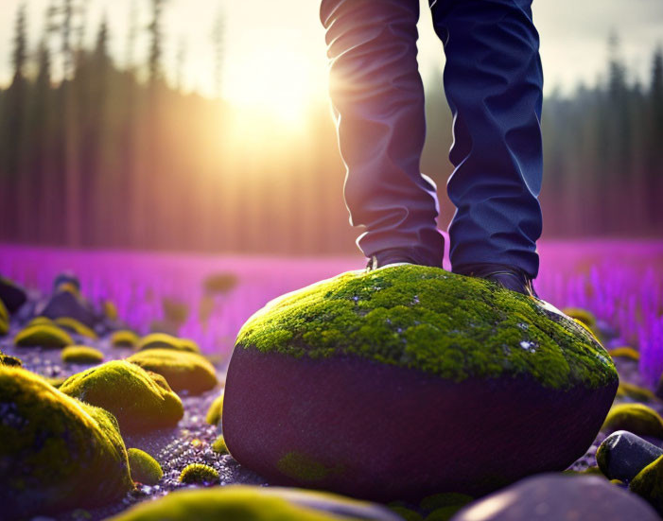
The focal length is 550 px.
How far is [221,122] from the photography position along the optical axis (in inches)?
626

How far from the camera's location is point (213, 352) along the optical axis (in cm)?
559

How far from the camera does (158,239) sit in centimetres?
1344

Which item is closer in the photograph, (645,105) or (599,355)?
(599,355)

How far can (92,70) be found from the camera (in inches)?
653

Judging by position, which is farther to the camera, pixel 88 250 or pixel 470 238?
pixel 88 250

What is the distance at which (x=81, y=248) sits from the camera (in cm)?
1249

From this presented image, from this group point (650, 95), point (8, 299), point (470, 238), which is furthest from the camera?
point (650, 95)

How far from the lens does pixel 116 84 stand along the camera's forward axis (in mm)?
16795

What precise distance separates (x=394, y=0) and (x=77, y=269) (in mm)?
6939

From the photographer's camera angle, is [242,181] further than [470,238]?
Yes

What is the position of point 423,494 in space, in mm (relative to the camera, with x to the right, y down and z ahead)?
(317, 808, 1873)

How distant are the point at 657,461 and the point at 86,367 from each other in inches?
134

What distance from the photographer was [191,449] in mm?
2474

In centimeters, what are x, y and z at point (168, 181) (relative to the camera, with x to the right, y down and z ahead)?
(-409, -199, 1421)

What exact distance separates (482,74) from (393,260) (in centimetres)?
87

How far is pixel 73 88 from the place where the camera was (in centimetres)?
1604

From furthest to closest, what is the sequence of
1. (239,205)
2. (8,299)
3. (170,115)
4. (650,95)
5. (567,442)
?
(170,115), (239,205), (650,95), (8,299), (567,442)

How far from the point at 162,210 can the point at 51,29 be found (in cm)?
663

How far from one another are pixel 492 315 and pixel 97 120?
1577cm

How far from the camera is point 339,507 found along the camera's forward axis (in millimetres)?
1235

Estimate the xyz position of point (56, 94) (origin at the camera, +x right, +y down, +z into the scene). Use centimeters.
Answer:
(-768, -463, 1596)

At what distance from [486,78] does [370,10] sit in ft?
1.98
